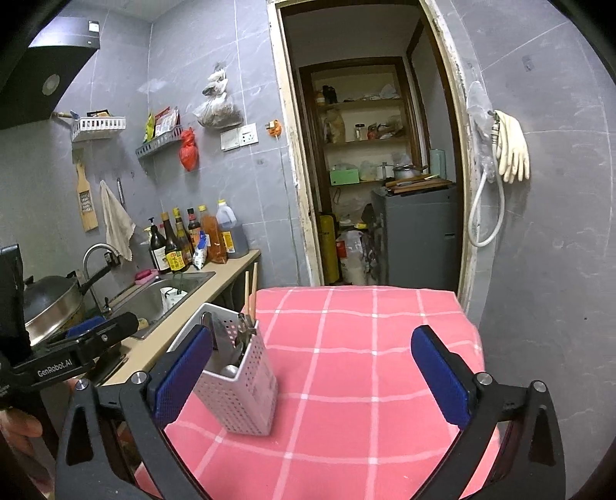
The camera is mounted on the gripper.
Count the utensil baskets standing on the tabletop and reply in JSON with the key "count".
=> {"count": 1}
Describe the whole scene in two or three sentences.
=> This is a kitchen with grey tiled walls, where a pink checked cloth covers a table in front of the camera. A counter with a sink, bottles and a pan runs along the left, and small racks hang on the wall above it. An open doorway at the back shows shelves of household items and a grey cabinet or appliance.
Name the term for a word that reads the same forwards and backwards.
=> A palindrome
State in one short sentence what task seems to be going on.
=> A gripper seems to be handling or sorting utensils in a holder on a table.
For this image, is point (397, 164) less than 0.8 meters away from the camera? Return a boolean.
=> false
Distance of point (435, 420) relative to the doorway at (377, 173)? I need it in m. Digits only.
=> 2.037
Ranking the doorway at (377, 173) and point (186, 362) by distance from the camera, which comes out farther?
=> doorway at (377, 173)
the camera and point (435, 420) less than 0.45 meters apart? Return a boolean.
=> true
